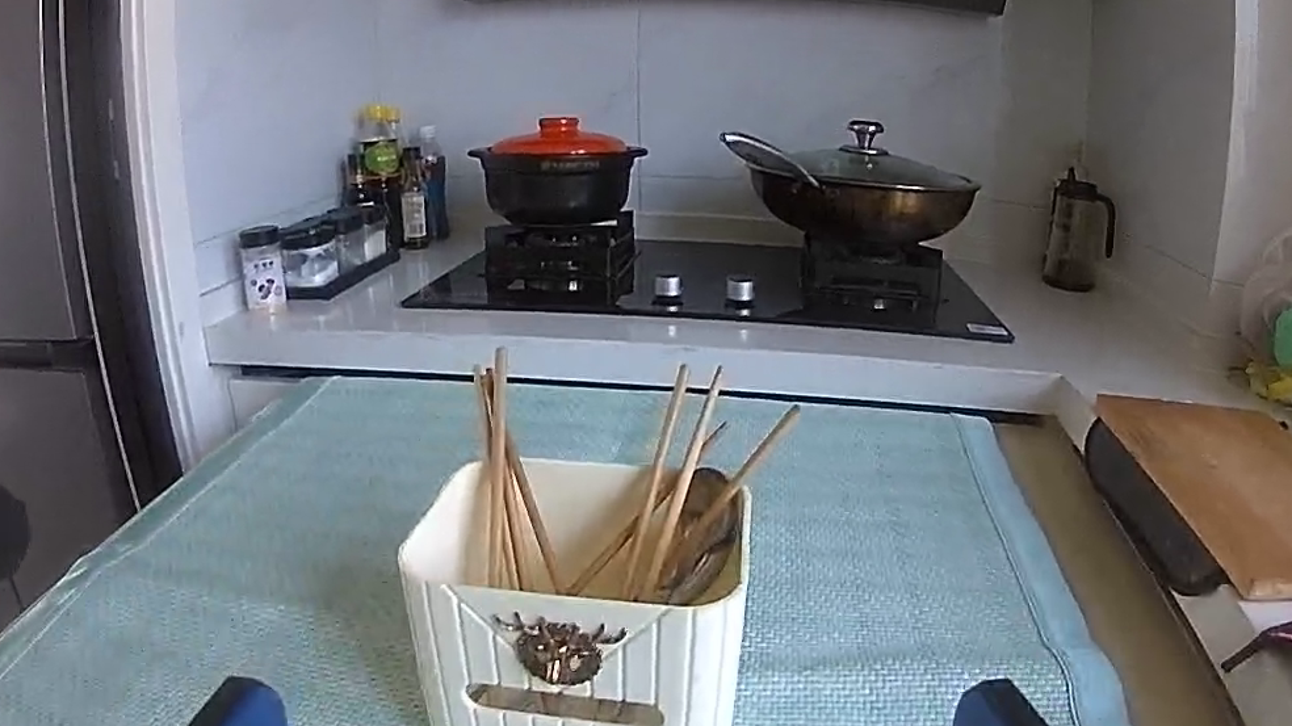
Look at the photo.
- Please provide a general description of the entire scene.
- A cream container holding chopsticks and other utensils stands on a pale blue-green woven mat in the foreground. Behind it, a black pot with a red-orange lid and a wok with a glass lid rest on a black hob set into a white counter. Seasoning jars and bottles stand to the left of the hob, while a dark-handled jug and a wooden board are on the right.
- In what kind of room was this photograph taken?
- A kitchen.
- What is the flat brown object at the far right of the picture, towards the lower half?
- A wooden board.
